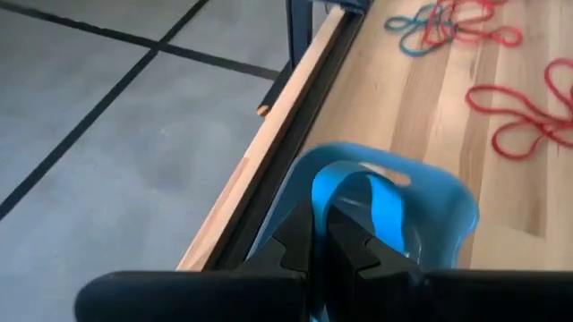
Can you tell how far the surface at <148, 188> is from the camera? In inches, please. 48.9
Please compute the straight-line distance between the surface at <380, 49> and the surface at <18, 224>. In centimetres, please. 157.0
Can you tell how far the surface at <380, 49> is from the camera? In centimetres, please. 30.5
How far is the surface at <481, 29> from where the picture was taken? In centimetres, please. 30.8
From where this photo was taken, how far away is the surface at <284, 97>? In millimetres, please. 266
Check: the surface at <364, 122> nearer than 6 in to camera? No.
